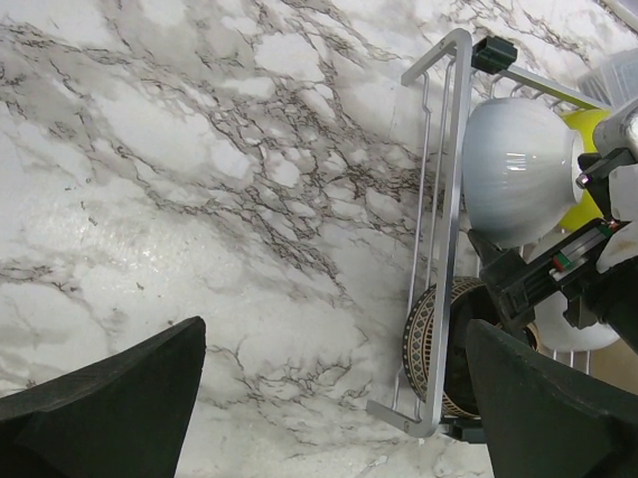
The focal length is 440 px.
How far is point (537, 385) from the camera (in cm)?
9.2
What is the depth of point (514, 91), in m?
0.448
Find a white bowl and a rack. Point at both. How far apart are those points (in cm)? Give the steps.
White bowl: pixel (522, 151), depth ~ 29.7 cm
Rack: pixel (457, 49), depth ~ 32.2 cm
Gap across the image ~ 9.1 cm
Depth gap = 32.2 - 29.7 = 2.5 cm
Distance = sqrt(gap across the image**2 + depth gap**2) = sqrt(9.1**2 + 2.5**2) = 9.4 cm
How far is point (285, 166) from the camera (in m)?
0.357
